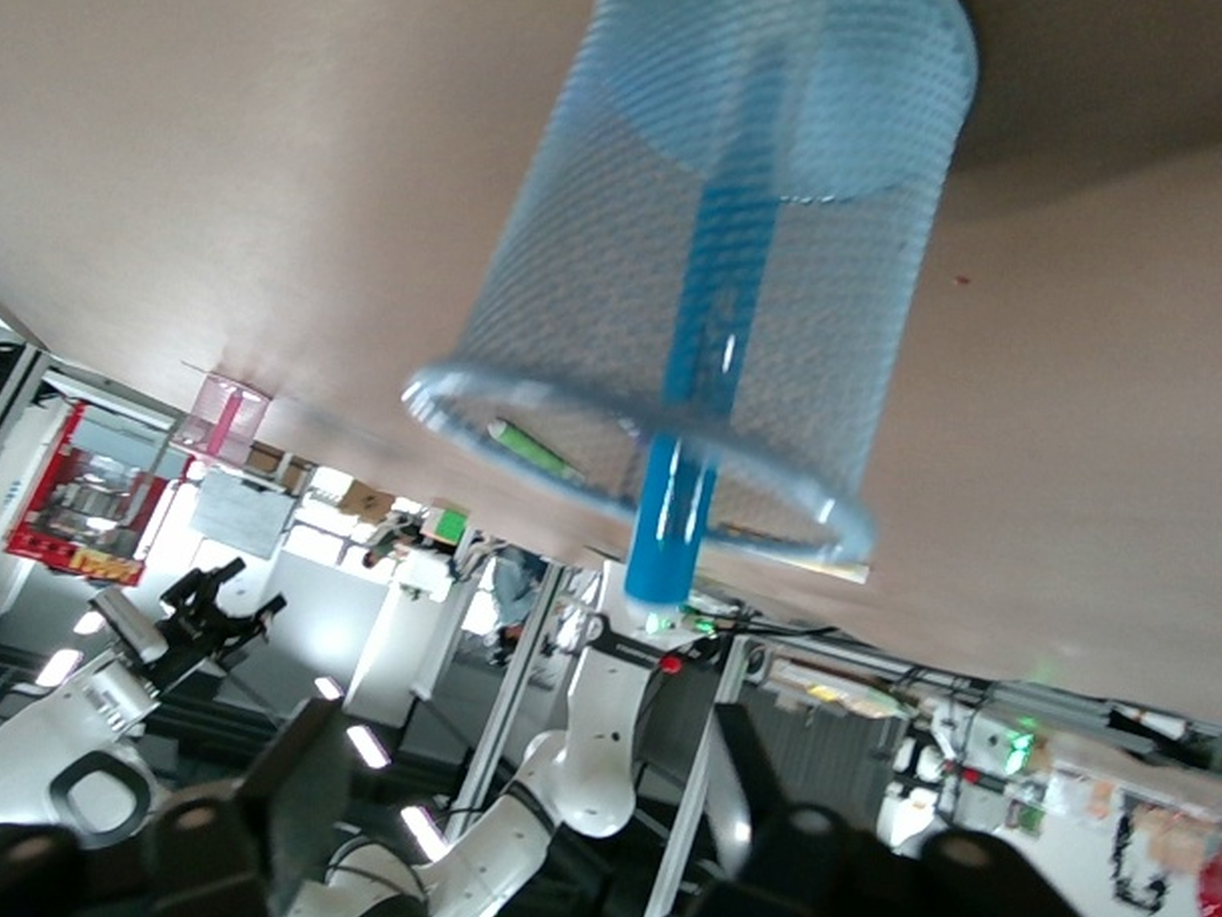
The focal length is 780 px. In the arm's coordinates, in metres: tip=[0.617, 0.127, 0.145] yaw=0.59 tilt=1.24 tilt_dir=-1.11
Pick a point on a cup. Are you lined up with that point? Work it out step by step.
Cup: at (542, 306)
Spot straight below the gripper: (737, 152)
Offset right in the image ≈ -0.018 m
Offset up in the image ≈ 0.069 m, after correcting for the viewing angle (in raw pixels, the point is below the landing spot)
Image right, in the arm's axes = (cos(yaw), sin(yaw)) = (cos(0.59), sin(0.59)) = (0.831, 0.556)
Image up, in the arm's axes = (-sin(yaw), cos(yaw)) = (-0.556, 0.831)
Move = offset right · image right + offset up · image up = -0.018 · (0.831, 0.556) + 0.069 · (-0.556, 0.831) = (-0.053, 0.047) m
Target = tip + move = (0.617, 0.127) + (-0.053, 0.047) = (0.564, 0.174) m
Length of the move = √((-0.053)² + 0.047²) = 0.071 m
Lined up (within 0.02 m)? 0.071 ≥ 0.02, so no
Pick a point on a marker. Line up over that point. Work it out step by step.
Marker: at (711, 326)
Spot straight below the gripper: (737, 152)
Offset right in the image ≈ 0.007 m, after correcting for the viewing angle (in raw pixels, the point is left of the landing spot)
Offset up in the image ≈ 0.073 m, after correcting for the viewing angle (in raw pixels, the point is below the landing spot)
Image right, in the arm's axes = (cos(yaw), sin(yaw)) = (cos(0.59), sin(0.59)) = (0.831, 0.556)
Image up, in the arm's axes = (-sin(yaw), cos(yaw)) = (-0.556, 0.831)
Move = offset right · image right + offset up · image up = 0.007 · (0.831, 0.556) + 0.073 · (-0.556, 0.831) = (-0.035, 0.065) m
Target = tip + move = (0.617, 0.127) + (-0.035, 0.065) = (0.582, 0.192) m
Length of the move = √((-0.035)² + 0.065²) = 0.074 m
Already lined up (within 0.02 m)? 0.074 ≥ 0.02, so no
